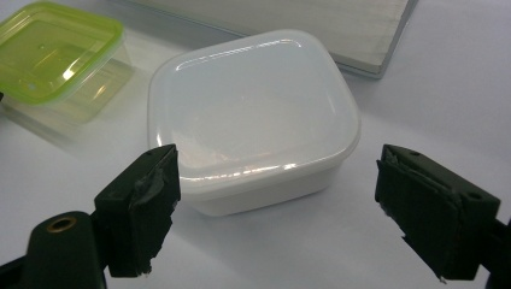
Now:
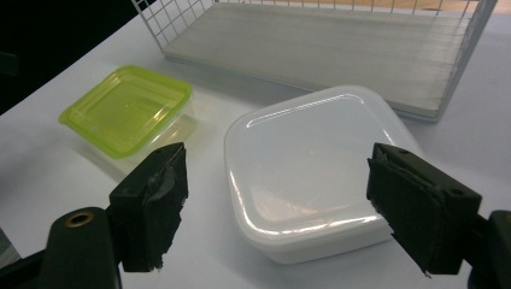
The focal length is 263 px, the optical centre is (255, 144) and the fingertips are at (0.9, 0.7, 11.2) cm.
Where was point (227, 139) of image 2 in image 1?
[152, 83]
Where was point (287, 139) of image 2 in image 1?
[217, 84]
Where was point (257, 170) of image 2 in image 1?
[182, 116]
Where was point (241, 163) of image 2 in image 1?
[166, 108]
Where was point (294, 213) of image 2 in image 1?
[216, 160]
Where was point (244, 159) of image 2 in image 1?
[169, 105]
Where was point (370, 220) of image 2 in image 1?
[293, 167]
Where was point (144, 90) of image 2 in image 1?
[63, 30]
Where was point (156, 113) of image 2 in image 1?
[80, 55]
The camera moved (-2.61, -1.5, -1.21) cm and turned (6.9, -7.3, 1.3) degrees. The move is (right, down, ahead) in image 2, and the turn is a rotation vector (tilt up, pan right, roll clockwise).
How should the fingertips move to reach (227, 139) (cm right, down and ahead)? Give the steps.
Match in image 1: (152, 83)
Lens distortion: small
With the camera's turn undone = (152, 83) rotated by (-6.9, 7.3, -1.3) degrees = (190, 119)
Shift in x = 190 − 227 = -37 px
Pixels from centre = 190 − 255 = -65 px
Depth = (focal length × move right − pixels from centre × move ahead) / shift = (263 × (-2.61) − (-65) × (-1.21)) / (-37) = (-686.43 − 78.65) / (-37) = -765.08 / (-37) = 20.7 cm
Right of the camera = (x − centre x) × depth / focal length = (227 − 255) × 20.7 / 263 = -2.2 cm
Down from the camera = (y − centre y) × depth / focal length = (139 − 144) × 20.7 / 263 = -0.4 cm
From the fingertips = (right, down, depth) − fingertips = (-2.2, -0.4, 20.7) − (0.9, 0.7, 11.2) = (-3.1, -1.1, 9.5) cm
Between the fingers? no
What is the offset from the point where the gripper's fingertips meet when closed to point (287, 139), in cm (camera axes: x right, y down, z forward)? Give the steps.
Match in image 1: (217, 84)
Lens distortion: small
With the camera's turn undone = (217, 84) rotated by (-6.9, 7.3, -1.3) degrees = (250, 118)
Shift in x = 250 − 287 = -37 px
Pixels from centre = 250 − 255 = -5 px
Depth = (focal length × move right − pixels from centre × move ahead) / shift = (263 × (-2.61) − (-5) × (-1.21)) / (-37) = (-686.43 − 6.05) / (-37) = -692.48 / (-37) = 18.7 cm
Right of the camera = (x − centre x) × depth / focal length = (287 − 255) × 18.7 / 263 = 2.3 cm
Down from the camera = (y − centre y) × depth / focal length = (139 − 144) × 18.7 / 263 = -0.4 cm
From the fingertips = (right, down, depth) − fingertips = (2.3, -0.4, 18.7) − (0.9, 0.7, 11.2) = (1.4, -1.1, 7.5) cm
Between the fingers? no
